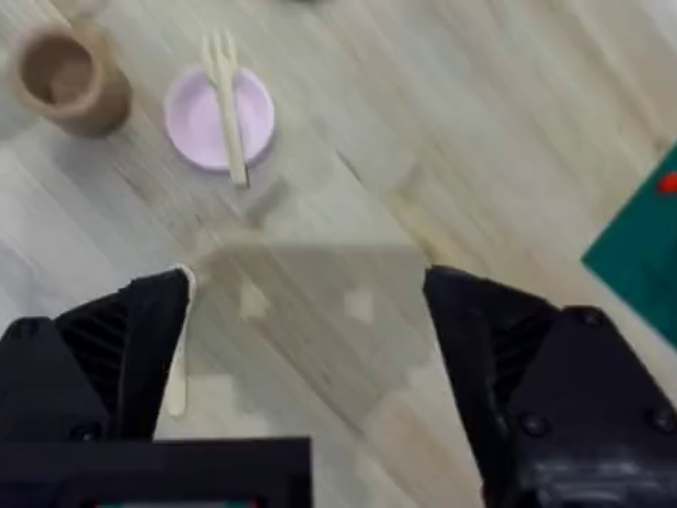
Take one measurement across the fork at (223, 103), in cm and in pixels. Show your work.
Actual size ≈ 10.9 cm
Opposite edges: (217, 31), (230, 173)
Size in the image = √((230 - 217)² + (173 - 31)²) = 143 px
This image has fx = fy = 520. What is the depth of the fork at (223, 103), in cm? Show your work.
Distance from the camera = focal length · actual size / size in the image = 520 · 10.9 / 143 = 39.6 cm
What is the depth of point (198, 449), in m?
0.103
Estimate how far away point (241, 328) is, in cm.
38.8
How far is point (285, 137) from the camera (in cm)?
39.3
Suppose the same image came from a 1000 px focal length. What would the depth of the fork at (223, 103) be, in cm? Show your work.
Distance from the camera = focal length · actual size / size in the image = 1000 · 10.9 / 143 = 76.2 cm
